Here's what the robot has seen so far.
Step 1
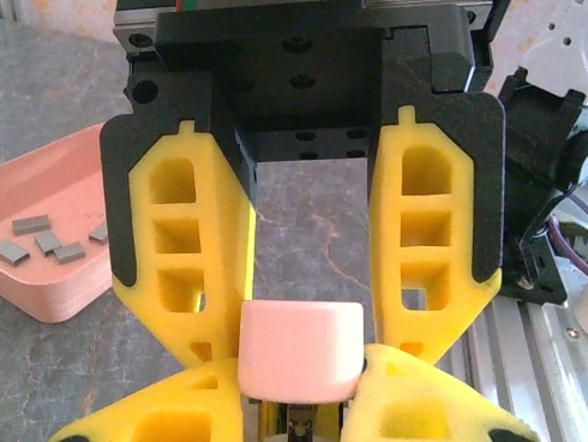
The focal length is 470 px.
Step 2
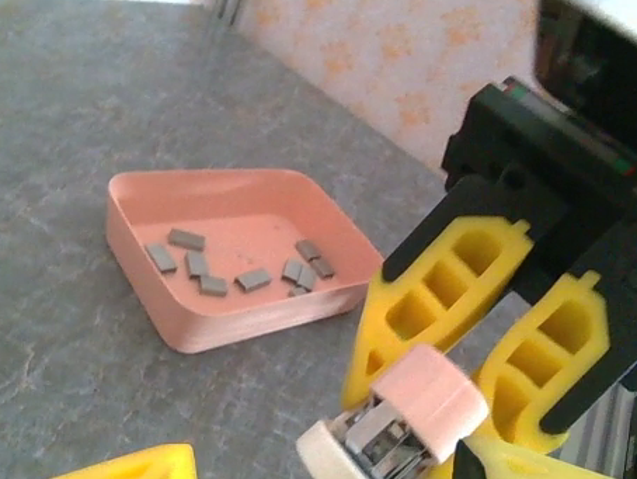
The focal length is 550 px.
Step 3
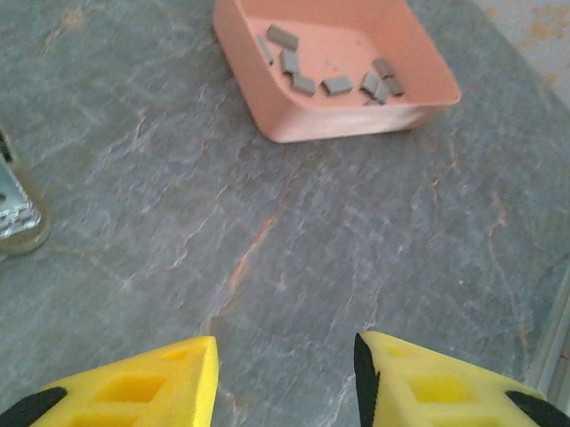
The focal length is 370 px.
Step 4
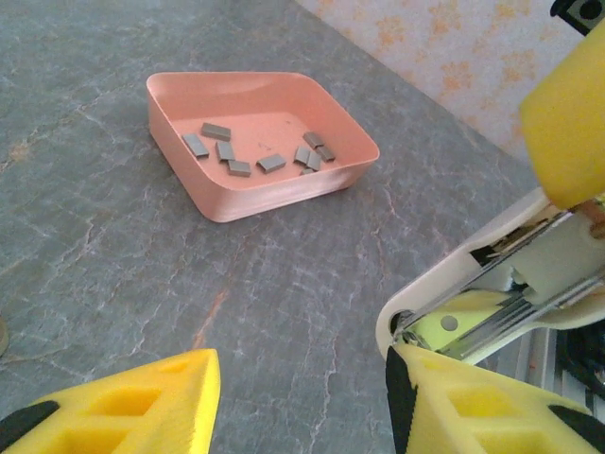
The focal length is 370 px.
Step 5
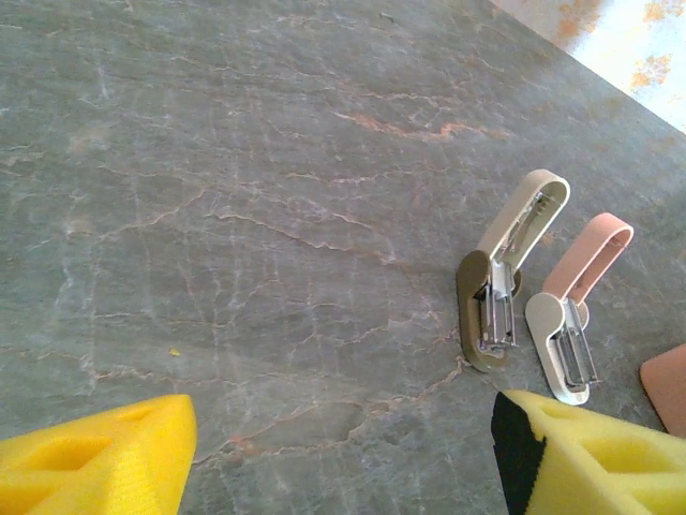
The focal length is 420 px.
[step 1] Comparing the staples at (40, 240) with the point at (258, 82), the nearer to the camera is the point at (258, 82).
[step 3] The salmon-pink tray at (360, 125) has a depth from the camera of 26.0 centimeters.
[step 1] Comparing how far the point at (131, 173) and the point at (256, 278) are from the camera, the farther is the point at (256, 278).
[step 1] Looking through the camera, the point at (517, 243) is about 41.5 centimeters away.
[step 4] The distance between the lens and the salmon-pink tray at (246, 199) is 25.9 centimeters.
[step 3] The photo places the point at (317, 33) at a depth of 31.8 centimeters.
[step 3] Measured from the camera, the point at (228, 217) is 20.5 centimeters away.
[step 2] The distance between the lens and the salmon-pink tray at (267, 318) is 34.7 centimeters.
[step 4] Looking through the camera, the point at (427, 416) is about 6.3 centimeters away.
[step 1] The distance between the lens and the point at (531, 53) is 35.7 centimeters.
